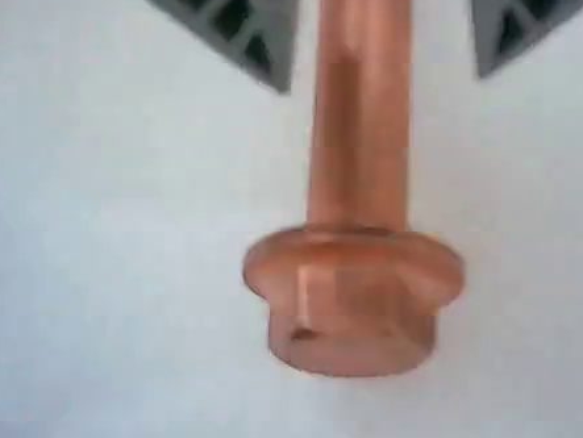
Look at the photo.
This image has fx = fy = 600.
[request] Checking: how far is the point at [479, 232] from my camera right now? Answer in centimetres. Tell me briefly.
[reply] Looking through the camera, the point at [479, 232] is about 15.5 cm away.
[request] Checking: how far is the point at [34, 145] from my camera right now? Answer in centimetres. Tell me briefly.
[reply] Looking through the camera, the point at [34, 145] is about 13.7 cm away.
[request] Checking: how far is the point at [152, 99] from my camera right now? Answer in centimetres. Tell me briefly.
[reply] Looking through the camera, the point at [152, 99] is about 13.3 cm away.
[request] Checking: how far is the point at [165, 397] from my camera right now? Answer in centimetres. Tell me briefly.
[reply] Looking through the camera, the point at [165, 397] is about 17.5 cm away.
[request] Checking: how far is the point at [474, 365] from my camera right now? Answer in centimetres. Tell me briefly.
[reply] Looking through the camera, the point at [474, 365] is about 17.3 cm away.
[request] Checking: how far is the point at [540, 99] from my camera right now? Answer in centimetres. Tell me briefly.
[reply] Looking through the camera, the point at [540, 99] is about 13.9 cm away.
